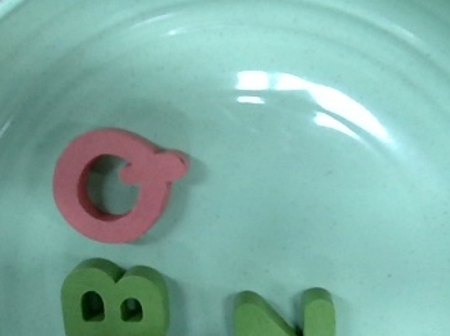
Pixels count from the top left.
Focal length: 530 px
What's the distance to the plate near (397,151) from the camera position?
About 14.3 centimeters
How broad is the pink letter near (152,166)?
About 3.2 centimeters
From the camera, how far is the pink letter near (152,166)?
About 14.3 centimeters
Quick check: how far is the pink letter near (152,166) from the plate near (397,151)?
About 6.7 centimeters
